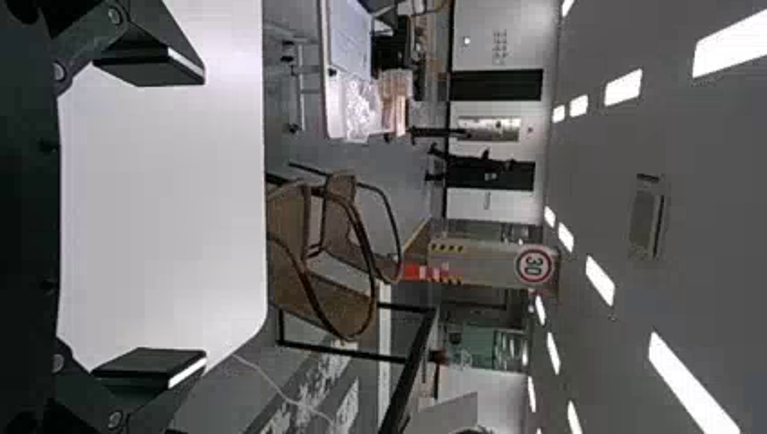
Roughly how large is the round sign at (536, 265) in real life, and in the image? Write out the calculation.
Physical size ≈ 41.9 cm
Opposite edges: (516, 265), (552, 265)
Size in the image = 552 − 516 = 36 px
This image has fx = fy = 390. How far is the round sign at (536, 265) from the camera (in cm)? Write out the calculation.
Depth = focal length × physical size / size in the image = 390 × 41.9 / 36 = 453.9 cm
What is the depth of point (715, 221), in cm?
266.2
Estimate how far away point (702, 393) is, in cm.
269.3
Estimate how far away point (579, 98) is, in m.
6.581
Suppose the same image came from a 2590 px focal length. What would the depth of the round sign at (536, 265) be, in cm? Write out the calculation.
Depth = focal length × physical size / size in the image = 2590 × 41.9 / 36 = 3014.5 cm
